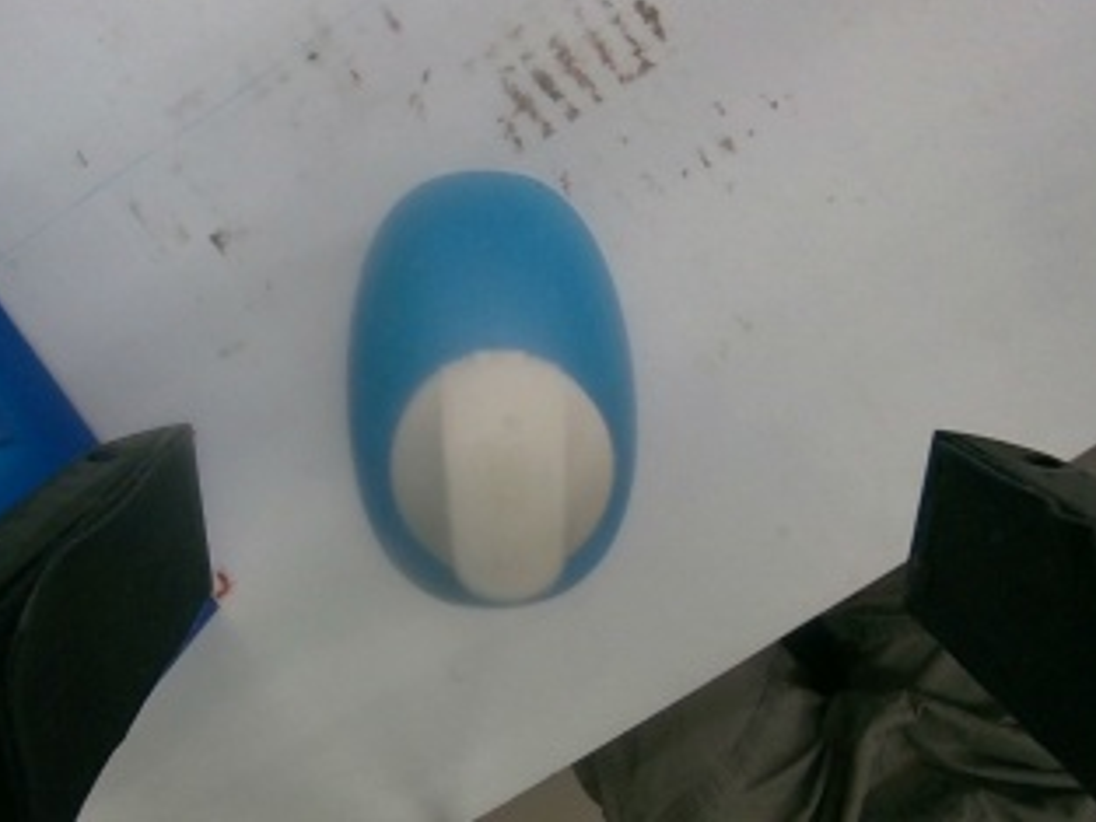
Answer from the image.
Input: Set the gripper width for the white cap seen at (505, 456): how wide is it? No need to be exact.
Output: 3cm
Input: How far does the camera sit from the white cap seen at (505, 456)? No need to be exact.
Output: 10cm
